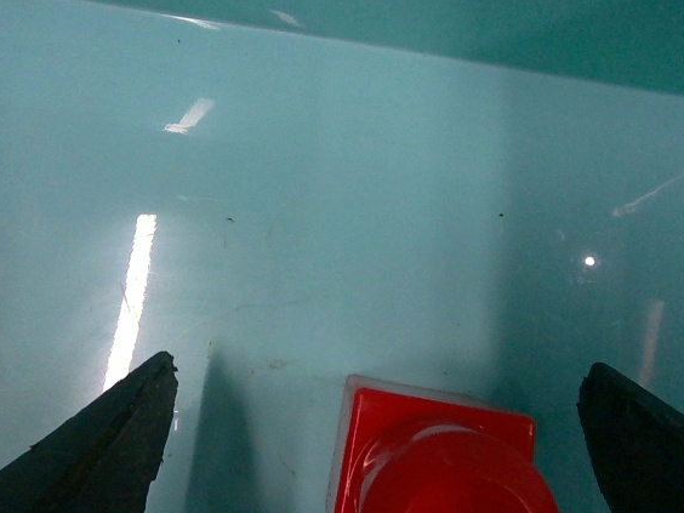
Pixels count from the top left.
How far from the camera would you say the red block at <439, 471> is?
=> 0.070 m
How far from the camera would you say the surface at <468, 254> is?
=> 0.119 m
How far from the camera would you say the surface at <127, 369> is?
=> 0.111 m
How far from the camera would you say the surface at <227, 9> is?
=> 0.125 m
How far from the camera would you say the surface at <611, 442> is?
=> 0.088 m
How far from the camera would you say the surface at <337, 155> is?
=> 0.123 m
